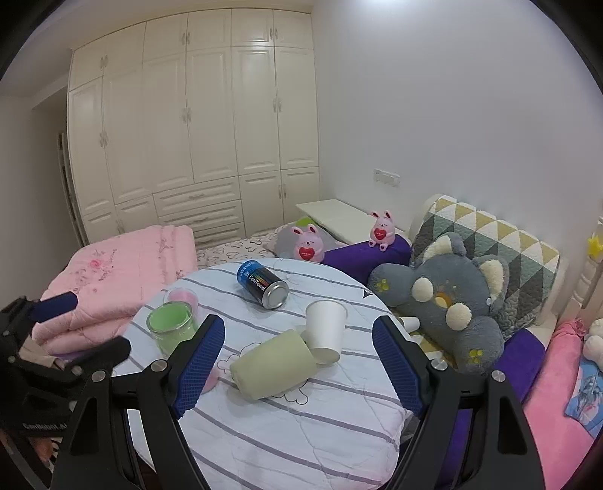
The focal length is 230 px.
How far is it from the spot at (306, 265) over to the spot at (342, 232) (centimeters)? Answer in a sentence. The spot at (342, 232) lies at a distance from the spot at (306, 265) of about 83.3cm.
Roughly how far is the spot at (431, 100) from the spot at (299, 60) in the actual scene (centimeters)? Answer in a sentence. Measured point to point, the spot at (431, 100) and the spot at (299, 60) are 142.0cm apart.
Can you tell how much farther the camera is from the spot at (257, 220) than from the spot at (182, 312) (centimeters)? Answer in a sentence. With the spot at (182, 312) set to zero depth, the spot at (257, 220) sits at 187.1cm.
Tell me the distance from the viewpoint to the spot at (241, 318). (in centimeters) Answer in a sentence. By my estimate, the spot at (241, 318) is 43.1cm from the camera.
